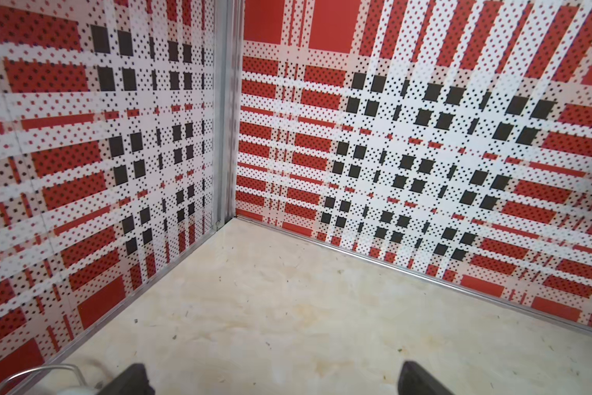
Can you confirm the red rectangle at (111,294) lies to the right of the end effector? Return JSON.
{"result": false}
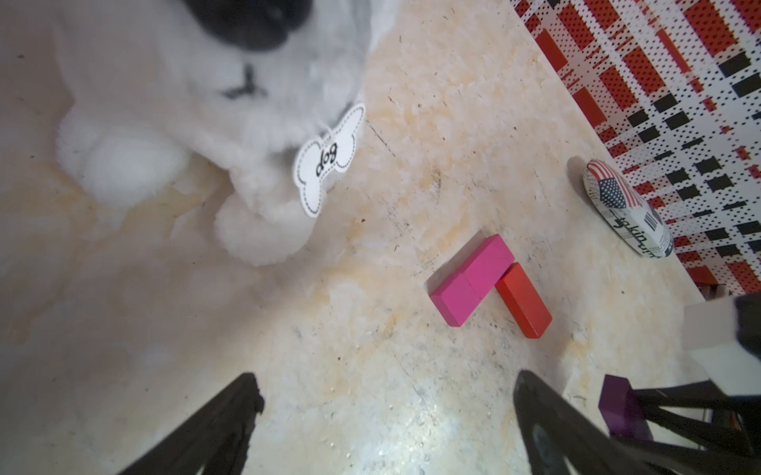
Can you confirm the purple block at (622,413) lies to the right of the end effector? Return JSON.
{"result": true}
